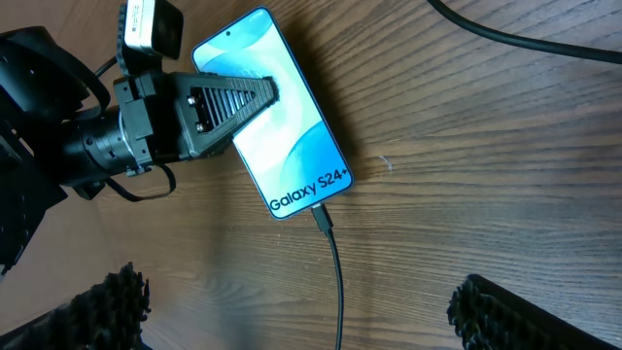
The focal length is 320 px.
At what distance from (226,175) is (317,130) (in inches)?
7.91

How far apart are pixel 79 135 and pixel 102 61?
1.421ft

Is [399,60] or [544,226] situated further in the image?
[399,60]

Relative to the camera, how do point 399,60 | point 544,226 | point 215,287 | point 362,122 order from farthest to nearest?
point 215,287 > point 362,122 > point 399,60 > point 544,226

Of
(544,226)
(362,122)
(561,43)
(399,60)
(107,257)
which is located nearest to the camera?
(561,43)

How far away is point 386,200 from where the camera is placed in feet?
0.874

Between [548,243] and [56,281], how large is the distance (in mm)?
950

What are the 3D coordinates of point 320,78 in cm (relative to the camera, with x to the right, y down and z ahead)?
(1.1, -8.5, 28.0)

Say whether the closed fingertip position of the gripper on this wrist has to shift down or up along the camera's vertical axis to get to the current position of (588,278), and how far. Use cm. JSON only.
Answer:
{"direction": "down", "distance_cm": 2.9}

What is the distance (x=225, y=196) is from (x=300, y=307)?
0.559ft

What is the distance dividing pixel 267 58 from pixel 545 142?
196 mm

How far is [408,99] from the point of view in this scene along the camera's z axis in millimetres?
234

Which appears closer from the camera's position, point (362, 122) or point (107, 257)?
point (362, 122)

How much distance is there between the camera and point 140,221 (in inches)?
25.76

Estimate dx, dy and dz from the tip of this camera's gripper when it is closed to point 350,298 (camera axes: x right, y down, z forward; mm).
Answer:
(43, 93, 227)

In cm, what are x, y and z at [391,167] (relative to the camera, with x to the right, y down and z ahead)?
(6.8, -0.5, 25.6)

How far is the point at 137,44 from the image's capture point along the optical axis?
0.779 feet

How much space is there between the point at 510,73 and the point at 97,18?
0.651 m

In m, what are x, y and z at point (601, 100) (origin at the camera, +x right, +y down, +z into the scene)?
(0.157, -0.039, 0.167)

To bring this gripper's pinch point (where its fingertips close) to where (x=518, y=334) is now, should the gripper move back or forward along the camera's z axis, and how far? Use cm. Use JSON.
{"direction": "back", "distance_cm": 2.4}

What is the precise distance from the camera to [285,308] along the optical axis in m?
0.398

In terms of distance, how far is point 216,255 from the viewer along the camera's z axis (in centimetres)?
47.9

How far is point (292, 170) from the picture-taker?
25.3cm

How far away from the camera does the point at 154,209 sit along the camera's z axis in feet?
1.933

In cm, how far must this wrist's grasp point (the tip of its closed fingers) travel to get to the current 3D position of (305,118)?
17.0

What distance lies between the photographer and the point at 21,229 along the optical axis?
0.731 ft

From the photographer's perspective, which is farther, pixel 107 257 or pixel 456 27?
pixel 107 257
